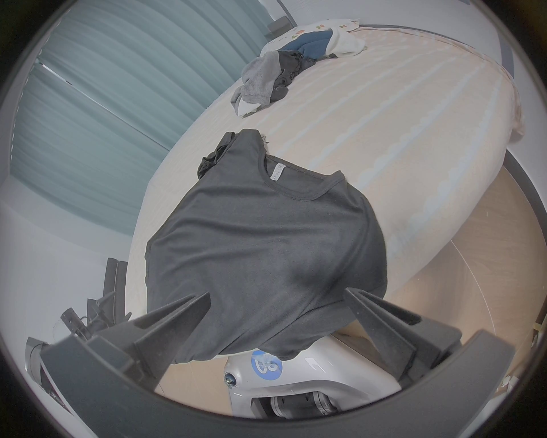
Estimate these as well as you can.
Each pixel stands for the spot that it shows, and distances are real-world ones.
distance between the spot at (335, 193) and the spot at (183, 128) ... 171.2 cm.
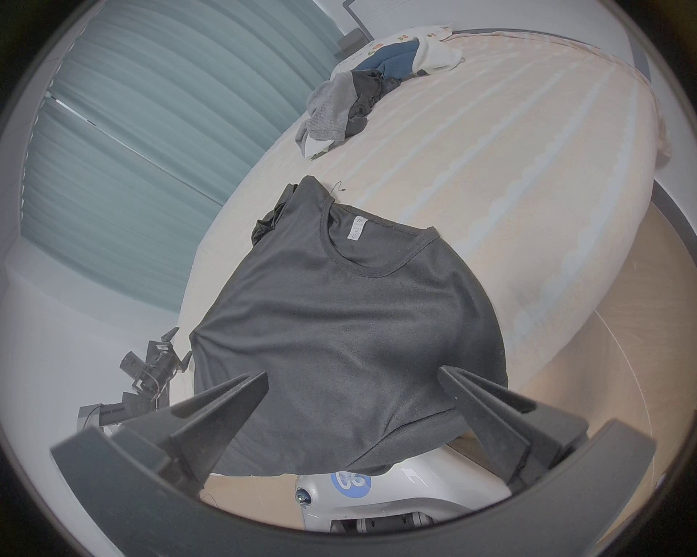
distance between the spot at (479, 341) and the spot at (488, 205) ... 12.0 cm.
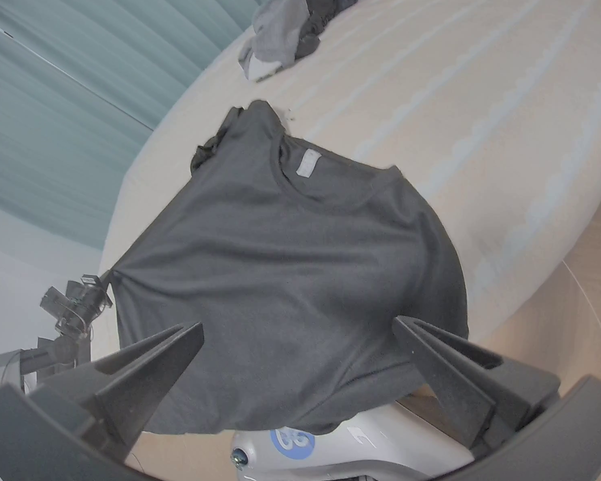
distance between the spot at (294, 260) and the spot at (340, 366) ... 9.7 cm.
